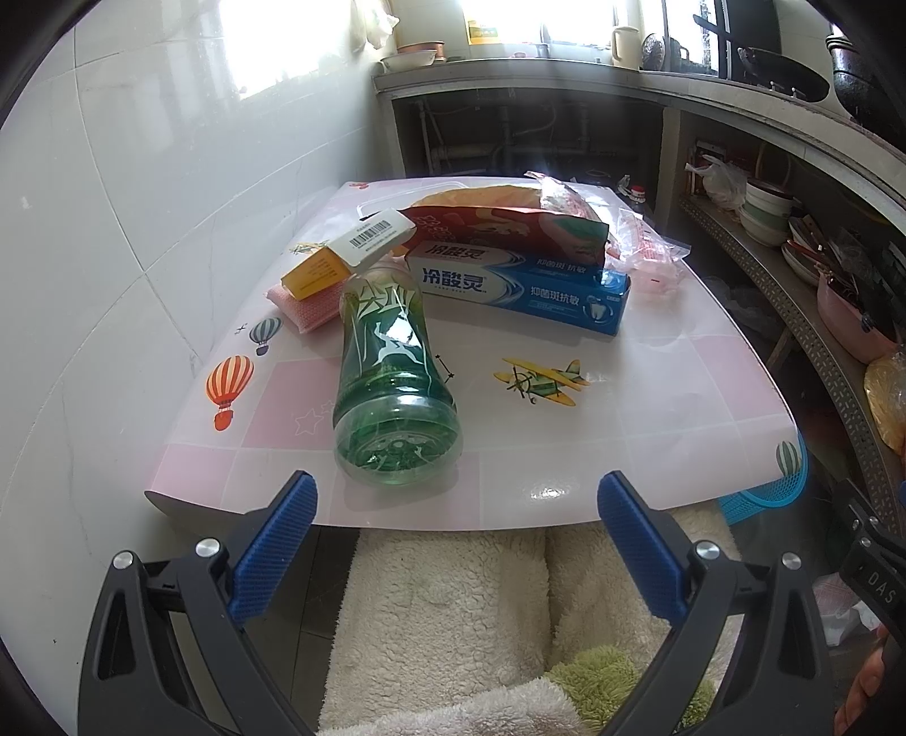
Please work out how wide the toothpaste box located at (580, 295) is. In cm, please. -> 5.2 centimetres
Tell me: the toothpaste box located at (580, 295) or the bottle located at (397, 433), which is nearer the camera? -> the bottle
